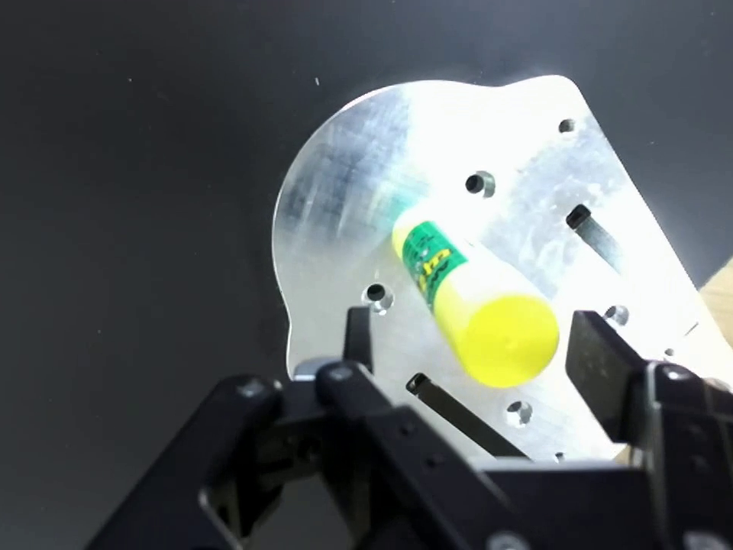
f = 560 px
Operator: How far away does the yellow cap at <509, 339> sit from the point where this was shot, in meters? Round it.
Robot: roughly 0.15 meters
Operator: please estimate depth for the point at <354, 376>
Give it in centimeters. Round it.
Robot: roughly 12 centimeters
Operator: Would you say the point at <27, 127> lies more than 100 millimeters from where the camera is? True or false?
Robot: true
